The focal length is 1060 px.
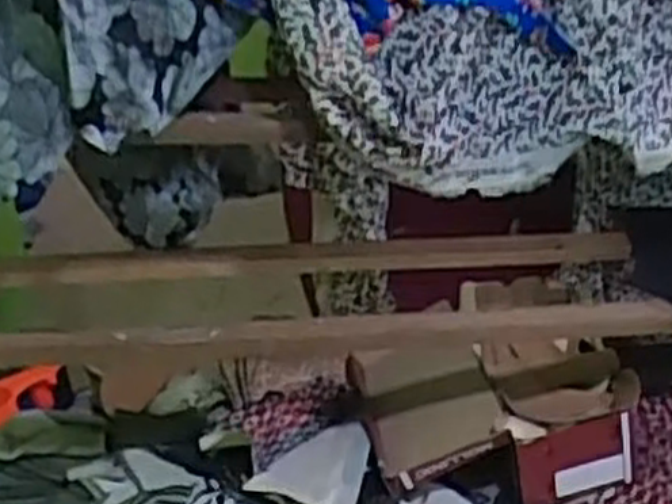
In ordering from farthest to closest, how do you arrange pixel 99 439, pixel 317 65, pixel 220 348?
pixel 99 439, pixel 220 348, pixel 317 65

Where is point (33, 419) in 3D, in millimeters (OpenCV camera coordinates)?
(-331, 188, 1238)

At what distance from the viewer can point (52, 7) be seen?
2.888 feet

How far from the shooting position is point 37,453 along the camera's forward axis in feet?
4.003

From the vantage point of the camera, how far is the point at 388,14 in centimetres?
91.2

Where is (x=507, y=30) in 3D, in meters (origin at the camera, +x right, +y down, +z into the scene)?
(0.150, -0.192, 0.937)

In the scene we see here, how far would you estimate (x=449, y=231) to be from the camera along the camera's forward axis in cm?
122.1

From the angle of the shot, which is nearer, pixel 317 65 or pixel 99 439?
pixel 317 65

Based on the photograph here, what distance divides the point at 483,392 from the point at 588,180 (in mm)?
297

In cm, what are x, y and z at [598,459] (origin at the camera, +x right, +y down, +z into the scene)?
(28.1, 22.4, 111.0)

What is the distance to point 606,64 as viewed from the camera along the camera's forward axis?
0.925m

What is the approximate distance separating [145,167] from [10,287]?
0.634ft

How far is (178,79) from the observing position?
3.057 ft

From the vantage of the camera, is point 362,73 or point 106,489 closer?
point 362,73

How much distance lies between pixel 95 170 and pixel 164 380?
289mm

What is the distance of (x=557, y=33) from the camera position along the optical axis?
93.7 centimetres

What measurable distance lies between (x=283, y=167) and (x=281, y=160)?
0.048ft

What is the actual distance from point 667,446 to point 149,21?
693 millimetres

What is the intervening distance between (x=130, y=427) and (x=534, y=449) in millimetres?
447

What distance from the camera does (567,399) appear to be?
1.143 meters

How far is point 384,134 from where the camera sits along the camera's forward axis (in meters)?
0.906

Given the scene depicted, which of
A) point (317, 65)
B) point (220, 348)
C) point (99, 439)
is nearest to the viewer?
point (317, 65)
